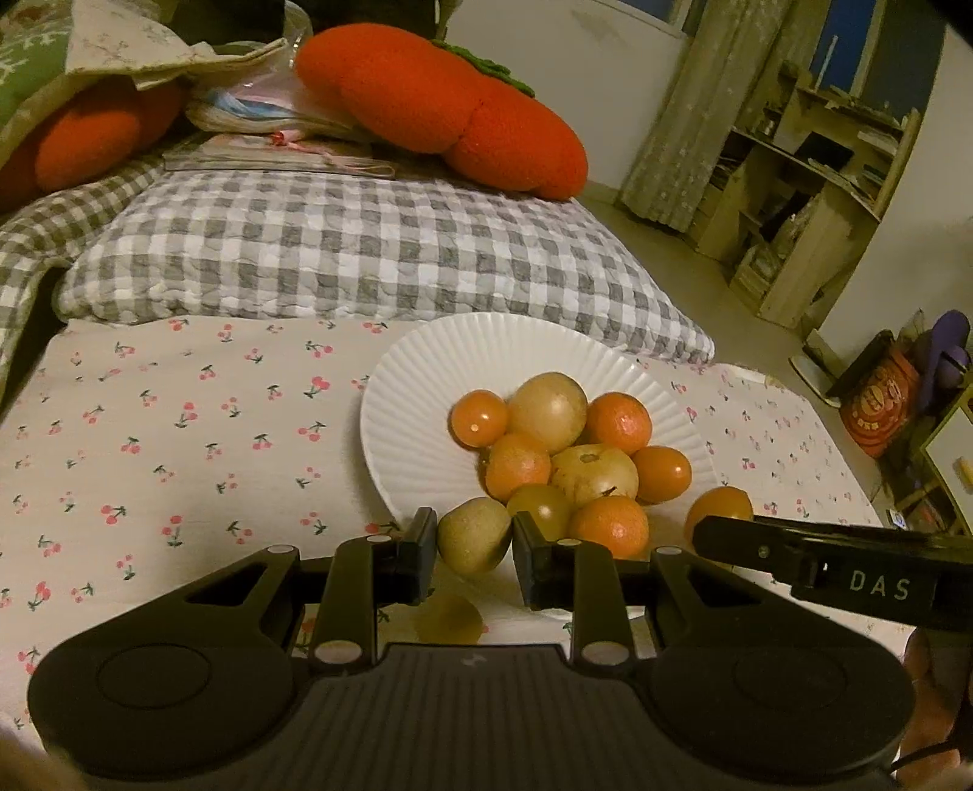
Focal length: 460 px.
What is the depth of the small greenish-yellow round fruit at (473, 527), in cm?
14.9
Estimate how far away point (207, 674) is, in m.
0.048
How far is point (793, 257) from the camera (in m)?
1.423
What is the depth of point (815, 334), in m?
1.564
